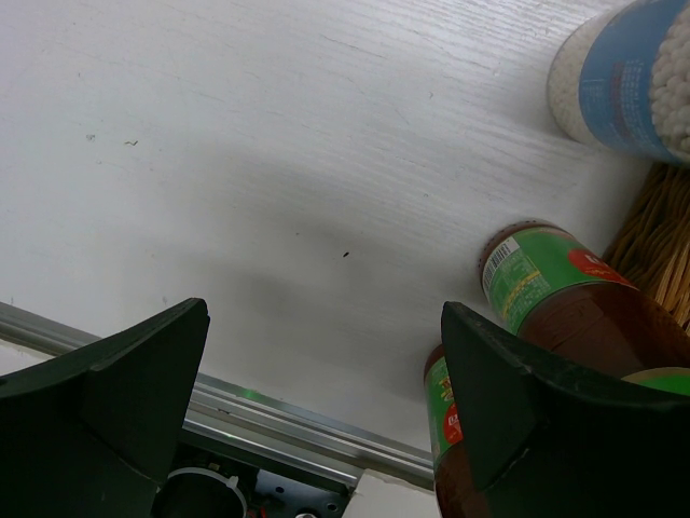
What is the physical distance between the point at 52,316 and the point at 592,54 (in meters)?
0.341

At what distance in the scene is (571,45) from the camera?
0.182 metres

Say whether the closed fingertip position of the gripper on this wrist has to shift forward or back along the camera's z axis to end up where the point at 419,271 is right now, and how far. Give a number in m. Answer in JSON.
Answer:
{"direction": "forward", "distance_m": 0.093}

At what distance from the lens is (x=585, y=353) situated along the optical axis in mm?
125

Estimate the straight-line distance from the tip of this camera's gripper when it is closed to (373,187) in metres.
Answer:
0.101

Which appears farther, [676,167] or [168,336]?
[676,167]

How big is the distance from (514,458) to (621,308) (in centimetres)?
7.7

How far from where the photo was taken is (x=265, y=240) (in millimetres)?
248

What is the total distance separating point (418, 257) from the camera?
0.240 metres

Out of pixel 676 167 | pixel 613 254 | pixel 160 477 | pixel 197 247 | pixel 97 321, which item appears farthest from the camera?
pixel 97 321

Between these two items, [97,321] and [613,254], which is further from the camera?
[97,321]

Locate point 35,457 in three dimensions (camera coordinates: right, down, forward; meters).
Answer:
(-0.049, 0.031, 0.067)

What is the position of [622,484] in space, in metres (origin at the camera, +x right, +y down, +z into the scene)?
(0.040, 0.031, 0.058)

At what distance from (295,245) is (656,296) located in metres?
0.173

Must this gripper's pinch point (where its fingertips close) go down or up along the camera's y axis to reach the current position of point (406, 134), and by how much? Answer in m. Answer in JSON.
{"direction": "up", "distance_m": 0.083}

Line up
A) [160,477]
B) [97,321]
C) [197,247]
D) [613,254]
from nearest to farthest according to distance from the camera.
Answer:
[160,477] < [613,254] < [197,247] < [97,321]

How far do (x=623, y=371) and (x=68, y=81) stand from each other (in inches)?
11.17

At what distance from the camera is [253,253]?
25.2cm

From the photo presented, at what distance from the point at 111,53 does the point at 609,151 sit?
0.261 metres

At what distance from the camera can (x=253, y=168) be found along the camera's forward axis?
23.4 centimetres

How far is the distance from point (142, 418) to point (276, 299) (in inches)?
6.27

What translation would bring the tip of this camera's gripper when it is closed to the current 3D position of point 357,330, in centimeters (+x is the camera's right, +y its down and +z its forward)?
(1.8, 2.5, 11.2)

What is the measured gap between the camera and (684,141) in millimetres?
114

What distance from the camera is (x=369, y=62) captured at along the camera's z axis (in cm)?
20.7

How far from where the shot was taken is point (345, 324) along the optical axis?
26.1 cm

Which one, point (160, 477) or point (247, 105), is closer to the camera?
point (160, 477)

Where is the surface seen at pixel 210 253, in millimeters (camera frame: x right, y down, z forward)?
(-76, -6, 256)
